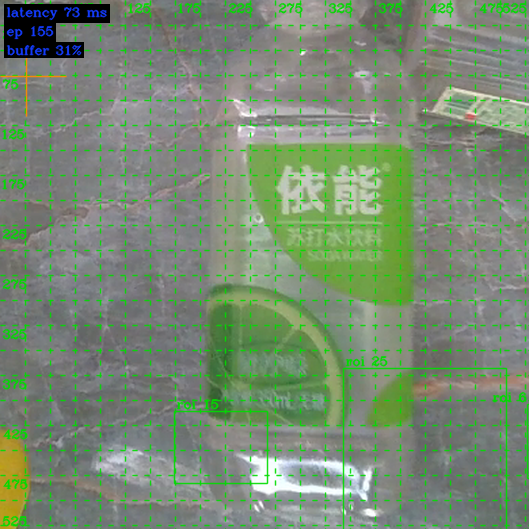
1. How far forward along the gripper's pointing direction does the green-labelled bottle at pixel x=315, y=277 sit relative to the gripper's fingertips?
4.8 centimeters
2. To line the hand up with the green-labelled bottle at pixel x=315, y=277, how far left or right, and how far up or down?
right by 0.7 centimeters; up by 1.0 centimeters
